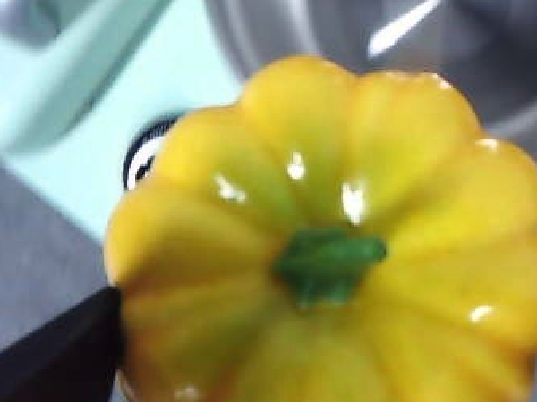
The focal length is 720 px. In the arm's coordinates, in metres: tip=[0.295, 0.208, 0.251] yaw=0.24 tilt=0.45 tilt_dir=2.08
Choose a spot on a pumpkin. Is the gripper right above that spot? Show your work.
Pumpkin: at (333, 276)
Where the gripper would land: (340, 309)
Gap right in the picture ~ 0.001 m
Gap up in the picture ~ 0.008 m
Picture right, in the arm's axes = (cos(yaw), sin(yaw)) = (cos(0.24), sin(0.24)) = (0.971, 0.238)
Picture up, in the arm's axes = (-sin(yaw), cos(yaw)) = (-0.238, 0.971)
Move = gap right * picture right + gap up * picture up = 0.001 * (0.971, 0.238) + 0.008 * (-0.238, 0.971) = (-0.001, 0.008) m
Target = tip + move = (0.295, 0.208) + (-0.001, 0.008) = (0.294, 0.216) m
Length of the move = sqrt((-0.001)**2 + 0.008**2) = 0.008 m
Lined up (within 0.02 m)? 0.008 < 0.02, so yes
